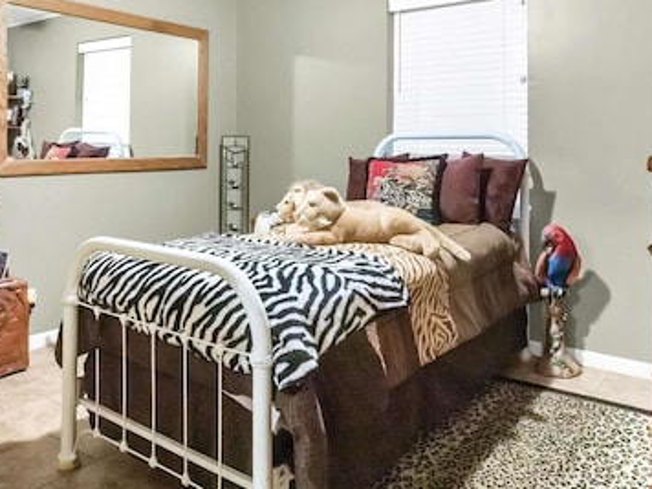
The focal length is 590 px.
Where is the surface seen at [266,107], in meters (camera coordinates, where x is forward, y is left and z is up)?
(4.41, 0.45, 1.03)

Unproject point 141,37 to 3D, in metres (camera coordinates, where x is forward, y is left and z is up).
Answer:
(3.88, 1.22, 1.37)

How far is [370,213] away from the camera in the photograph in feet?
8.03

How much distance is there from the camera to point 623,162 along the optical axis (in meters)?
3.04

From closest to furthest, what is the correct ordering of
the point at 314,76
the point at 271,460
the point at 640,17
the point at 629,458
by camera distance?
the point at 271,460, the point at 629,458, the point at 640,17, the point at 314,76

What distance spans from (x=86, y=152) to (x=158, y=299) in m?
2.19

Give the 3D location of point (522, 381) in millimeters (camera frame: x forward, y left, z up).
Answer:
(3020, -998, -692)

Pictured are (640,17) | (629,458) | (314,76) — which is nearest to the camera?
(629,458)

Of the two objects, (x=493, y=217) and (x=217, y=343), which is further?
(x=493, y=217)

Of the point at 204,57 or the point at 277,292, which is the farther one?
the point at 204,57

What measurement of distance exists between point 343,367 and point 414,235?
0.84 meters

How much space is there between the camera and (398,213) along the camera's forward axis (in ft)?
8.16

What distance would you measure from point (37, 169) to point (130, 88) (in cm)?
80

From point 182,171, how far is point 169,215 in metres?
0.33

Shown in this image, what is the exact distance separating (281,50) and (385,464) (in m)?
3.15

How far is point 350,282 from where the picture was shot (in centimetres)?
184

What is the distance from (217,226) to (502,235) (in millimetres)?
2303

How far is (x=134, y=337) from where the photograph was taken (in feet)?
6.58

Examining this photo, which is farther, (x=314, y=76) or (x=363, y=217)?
(x=314, y=76)

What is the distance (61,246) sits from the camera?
3.59m

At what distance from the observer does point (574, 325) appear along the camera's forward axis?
3272 millimetres

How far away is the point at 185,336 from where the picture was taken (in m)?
1.74

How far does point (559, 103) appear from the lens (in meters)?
3.21
